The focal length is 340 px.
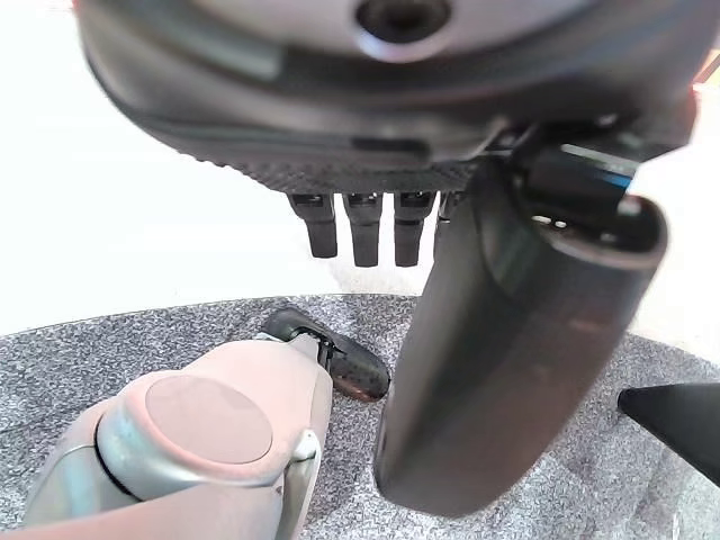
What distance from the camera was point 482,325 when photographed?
0.202ft

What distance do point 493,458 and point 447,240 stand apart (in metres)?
0.050

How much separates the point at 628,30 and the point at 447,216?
0.332 ft

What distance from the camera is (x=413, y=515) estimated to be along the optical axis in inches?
19.66

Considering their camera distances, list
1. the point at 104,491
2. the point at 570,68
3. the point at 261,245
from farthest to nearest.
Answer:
the point at 261,245, the point at 104,491, the point at 570,68

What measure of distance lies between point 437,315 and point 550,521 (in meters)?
0.659

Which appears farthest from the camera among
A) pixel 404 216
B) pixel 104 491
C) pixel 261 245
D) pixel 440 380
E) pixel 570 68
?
pixel 261 245

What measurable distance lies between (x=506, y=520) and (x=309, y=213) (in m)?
0.592

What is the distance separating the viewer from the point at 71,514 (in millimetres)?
109

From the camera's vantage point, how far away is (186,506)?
100mm

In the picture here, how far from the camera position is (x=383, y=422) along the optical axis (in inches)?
3.89

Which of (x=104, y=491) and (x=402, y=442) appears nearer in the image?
(x=402, y=442)

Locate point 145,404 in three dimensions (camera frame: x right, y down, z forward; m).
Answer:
(-0.078, 0.041, 0.116)

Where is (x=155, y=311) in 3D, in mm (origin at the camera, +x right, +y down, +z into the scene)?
(-282, 36, 440)

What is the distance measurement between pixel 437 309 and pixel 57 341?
532 mm

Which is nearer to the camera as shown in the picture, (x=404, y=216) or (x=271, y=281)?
(x=404, y=216)

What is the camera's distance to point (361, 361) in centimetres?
46.3

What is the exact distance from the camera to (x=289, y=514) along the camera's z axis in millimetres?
150

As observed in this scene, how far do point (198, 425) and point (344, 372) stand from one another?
13.25 inches

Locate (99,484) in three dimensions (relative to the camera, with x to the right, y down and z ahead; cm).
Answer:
(-9.4, 6.9, 11.6)

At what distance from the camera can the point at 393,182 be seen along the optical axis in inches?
3.23

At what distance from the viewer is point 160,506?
0.097 metres

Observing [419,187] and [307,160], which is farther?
[419,187]
